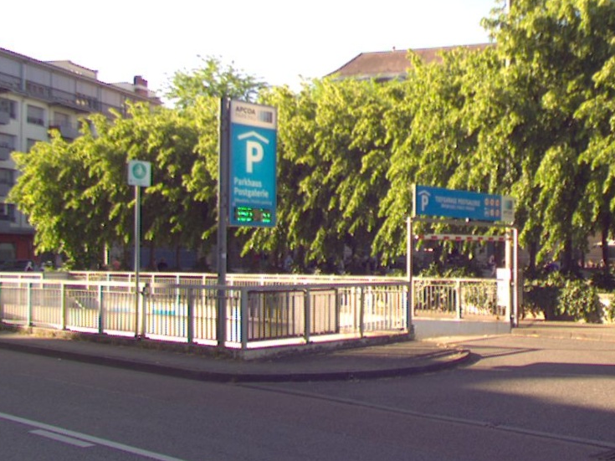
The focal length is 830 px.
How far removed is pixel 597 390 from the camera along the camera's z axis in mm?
9943

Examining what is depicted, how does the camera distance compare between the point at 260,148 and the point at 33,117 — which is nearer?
the point at 260,148

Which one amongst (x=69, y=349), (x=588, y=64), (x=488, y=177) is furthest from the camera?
(x=488, y=177)

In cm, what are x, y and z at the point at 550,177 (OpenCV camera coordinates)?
(526, -110, 1754)

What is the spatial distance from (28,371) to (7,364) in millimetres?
1013

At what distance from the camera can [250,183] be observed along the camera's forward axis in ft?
45.5

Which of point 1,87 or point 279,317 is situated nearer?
point 279,317

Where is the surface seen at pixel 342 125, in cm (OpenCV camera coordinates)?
(128, -350, 2856)

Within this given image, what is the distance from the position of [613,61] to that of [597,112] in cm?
122

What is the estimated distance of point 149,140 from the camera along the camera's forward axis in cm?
3325

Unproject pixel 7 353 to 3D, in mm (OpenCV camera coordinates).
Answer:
(-5402, 2188, 15802)

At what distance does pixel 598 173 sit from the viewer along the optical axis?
17193 millimetres

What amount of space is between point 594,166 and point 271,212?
7738 millimetres

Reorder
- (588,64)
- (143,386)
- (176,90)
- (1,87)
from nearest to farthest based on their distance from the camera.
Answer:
(143,386) → (588,64) → (176,90) → (1,87)

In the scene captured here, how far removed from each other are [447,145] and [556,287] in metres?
4.46

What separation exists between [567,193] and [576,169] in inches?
42.2

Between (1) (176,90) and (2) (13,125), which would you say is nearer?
(1) (176,90)

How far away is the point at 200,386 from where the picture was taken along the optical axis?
1114 centimetres

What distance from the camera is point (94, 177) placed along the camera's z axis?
35.4 m

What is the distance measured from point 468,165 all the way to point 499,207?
3.74 meters

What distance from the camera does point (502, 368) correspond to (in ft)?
39.2

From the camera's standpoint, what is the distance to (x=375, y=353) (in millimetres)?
13383

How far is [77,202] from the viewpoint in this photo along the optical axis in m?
34.6
